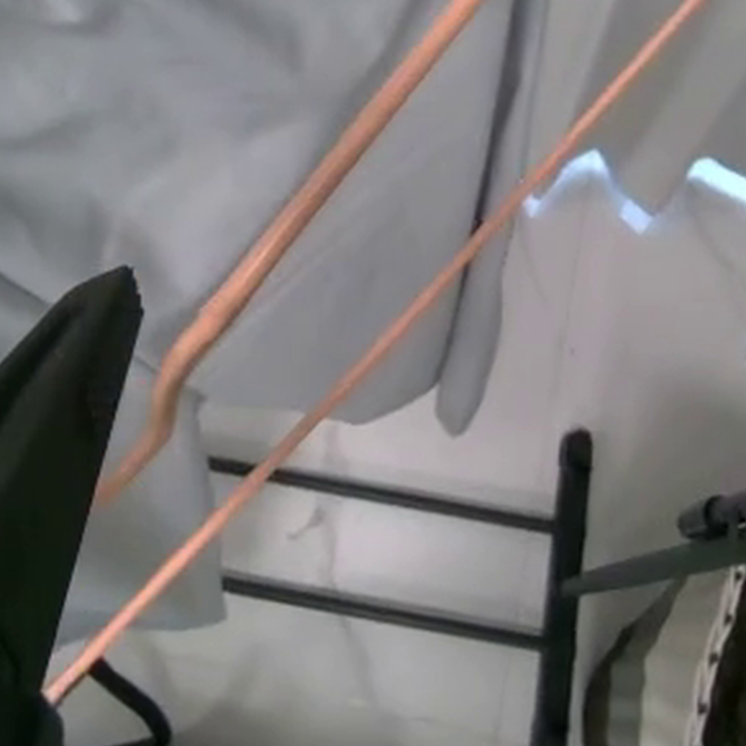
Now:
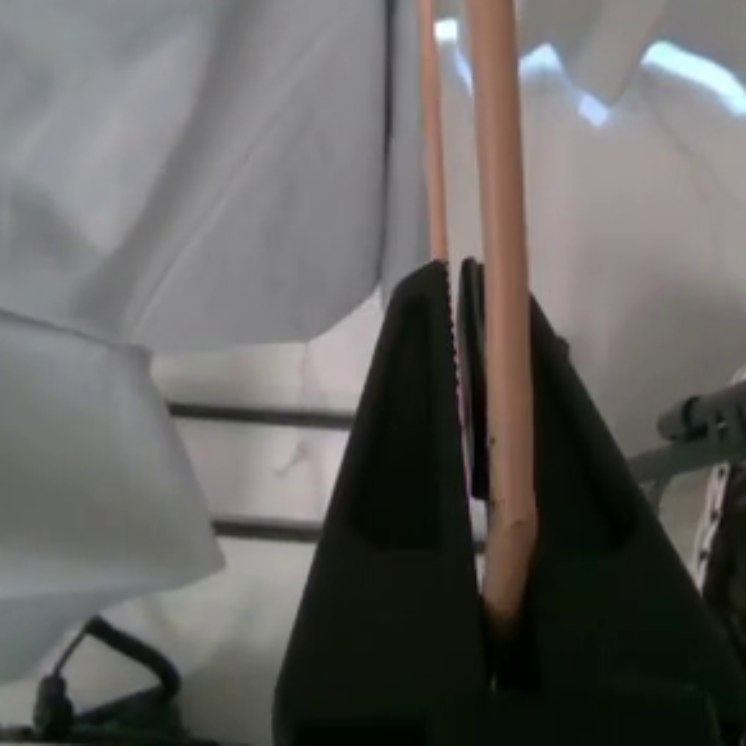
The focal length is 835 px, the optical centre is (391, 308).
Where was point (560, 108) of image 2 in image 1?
[603, 213]
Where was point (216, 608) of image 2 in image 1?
[217, 666]
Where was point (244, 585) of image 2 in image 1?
[246, 645]
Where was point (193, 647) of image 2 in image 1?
[189, 702]
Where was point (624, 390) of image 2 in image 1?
[647, 493]
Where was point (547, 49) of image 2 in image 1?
[595, 155]
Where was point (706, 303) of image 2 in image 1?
[733, 415]
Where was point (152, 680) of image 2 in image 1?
[144, 731]
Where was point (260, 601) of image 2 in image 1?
[259, 664]
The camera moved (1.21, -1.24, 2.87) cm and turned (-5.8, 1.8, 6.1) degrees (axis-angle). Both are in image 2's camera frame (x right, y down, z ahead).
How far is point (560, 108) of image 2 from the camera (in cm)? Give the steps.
Match in image 1: (603, 213)
Lens distortion: small
Corrected for the turn = (603, 213) rotated by (5.8, -1.8, -6.1) degrees = (563, 106)
Disparity in x = 563 - 560 = 3 px, too small to triangulate
Estimated depth ≈ 123.8 cm
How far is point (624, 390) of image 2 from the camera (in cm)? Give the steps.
Match in image 1: (647, 493)
Lens distortion: small
Corrected for the turn = (647, 493) rotated by (5.8, -1.8, -6.1) degrees = (628, 379)
Disparity in y = 379 - 390 = -11 px
Pixels from centre = 379 - 308 = 71 px
Depth = (focal length × move down - pixels from centre × move ahead) / disparity = (835 × (-1.24) - 71 × 2.87) / (-11) = (-1035.4 - 203.77) / (-11) = -1239.17 / (-11) = 112.7 cm
